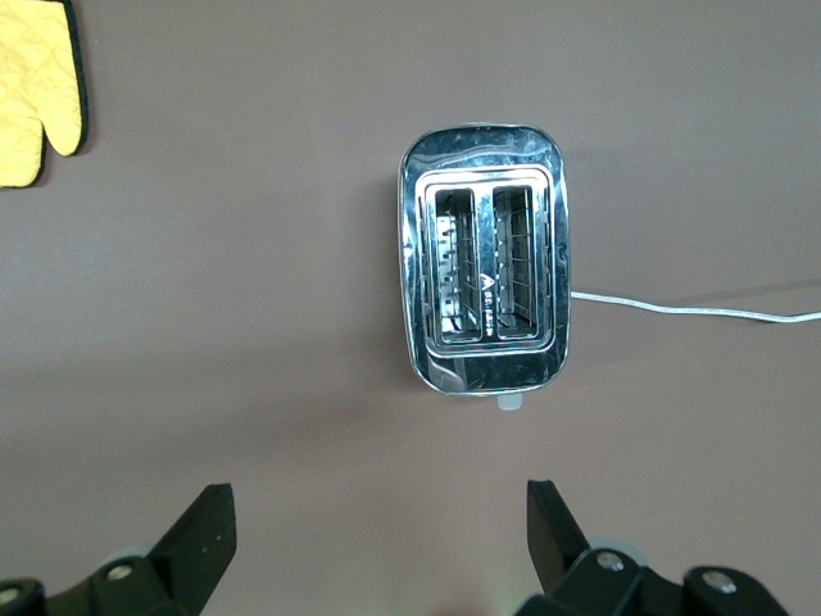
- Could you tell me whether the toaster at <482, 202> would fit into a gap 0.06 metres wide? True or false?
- false
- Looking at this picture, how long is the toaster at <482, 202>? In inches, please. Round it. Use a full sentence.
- Taking its longest dimension, the toaster at <482, 202> measures about 10 inches.
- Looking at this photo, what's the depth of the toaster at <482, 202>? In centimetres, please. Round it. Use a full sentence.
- Seen from the camera, the toaster at <482, 202> lies at a depth of 45 centimetres.
